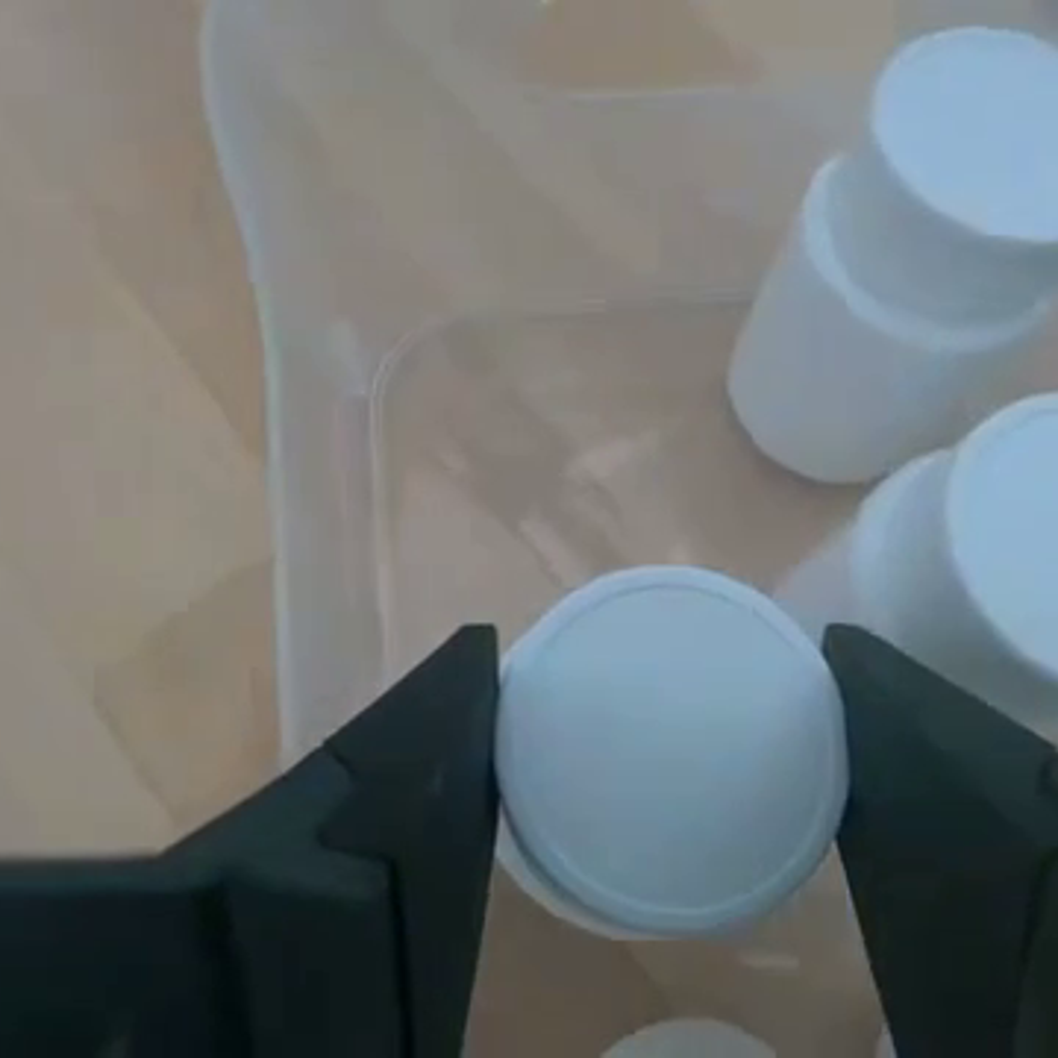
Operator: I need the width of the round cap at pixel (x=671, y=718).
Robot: Something like 34 millimeters.
